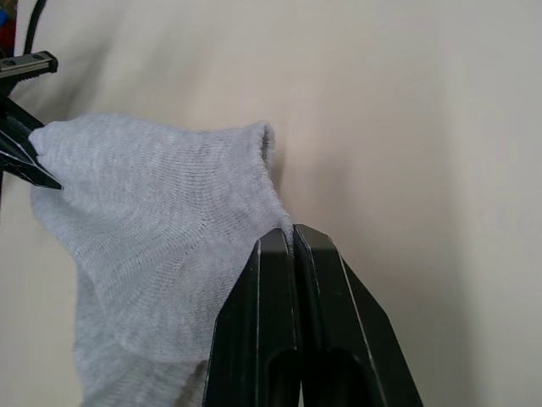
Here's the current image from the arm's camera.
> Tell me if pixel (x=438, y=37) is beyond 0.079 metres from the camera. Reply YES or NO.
YES
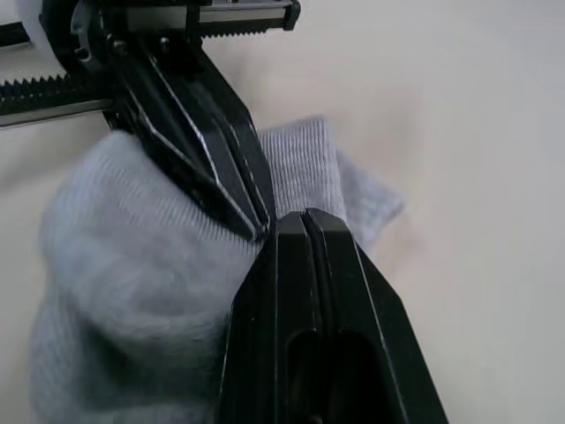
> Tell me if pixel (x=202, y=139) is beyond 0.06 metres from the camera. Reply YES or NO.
YES
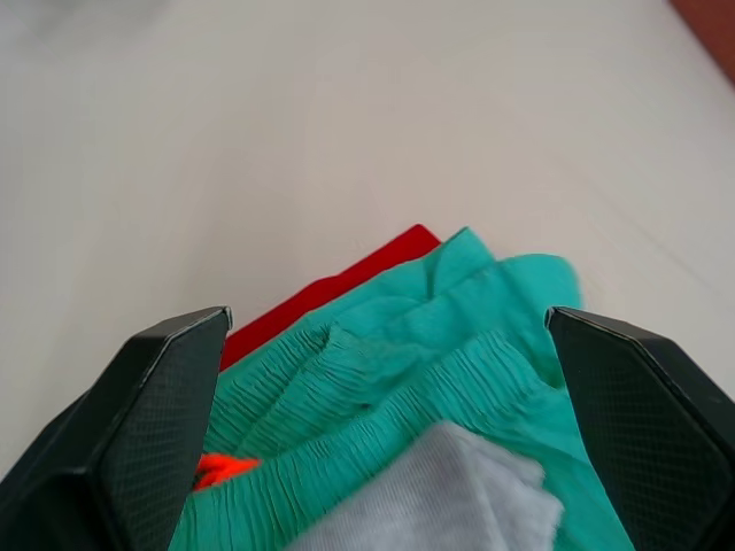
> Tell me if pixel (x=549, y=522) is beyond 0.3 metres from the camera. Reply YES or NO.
NO
